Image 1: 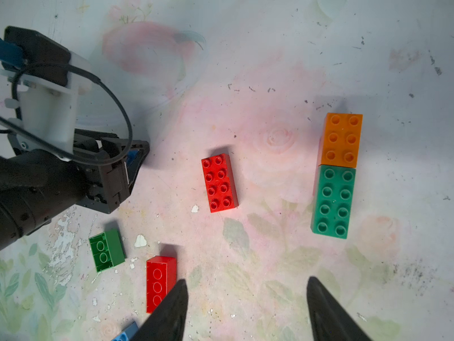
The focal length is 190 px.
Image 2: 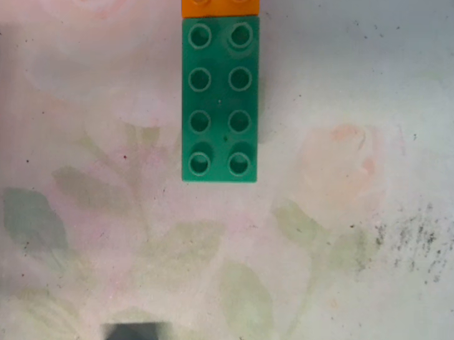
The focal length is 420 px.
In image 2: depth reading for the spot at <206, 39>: 7 inches.
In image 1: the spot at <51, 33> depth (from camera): 15 inches.
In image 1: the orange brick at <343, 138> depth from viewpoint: 7 inches.
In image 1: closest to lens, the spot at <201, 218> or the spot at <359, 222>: The spot at <359, 222>.
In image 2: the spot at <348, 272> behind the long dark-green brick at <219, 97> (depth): 2 inches.
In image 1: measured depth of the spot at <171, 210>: 11 inches.
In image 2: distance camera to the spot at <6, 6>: 8 inches.
